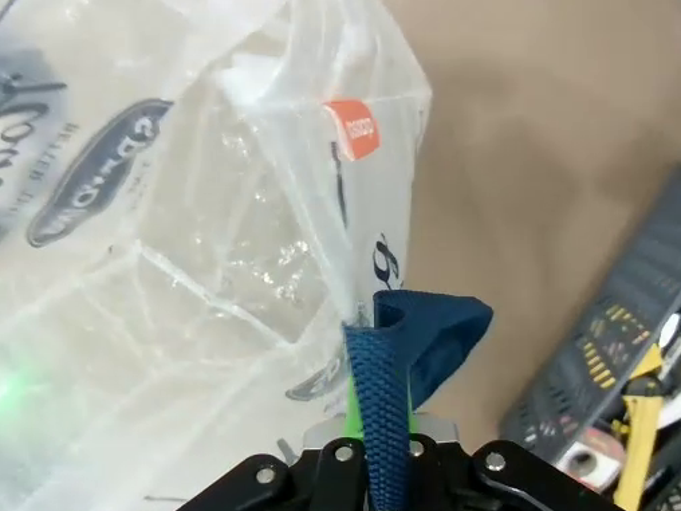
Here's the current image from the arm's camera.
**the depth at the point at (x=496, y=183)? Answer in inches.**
14.1 inches

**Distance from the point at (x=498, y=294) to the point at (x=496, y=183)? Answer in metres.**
0.088 metres

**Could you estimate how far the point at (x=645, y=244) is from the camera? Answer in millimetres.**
309 millimetres

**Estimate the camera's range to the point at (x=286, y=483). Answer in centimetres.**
9.5 centimetres

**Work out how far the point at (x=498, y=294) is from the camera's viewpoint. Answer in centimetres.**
37.6 centimetres

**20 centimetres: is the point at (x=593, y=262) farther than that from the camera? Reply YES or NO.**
YES

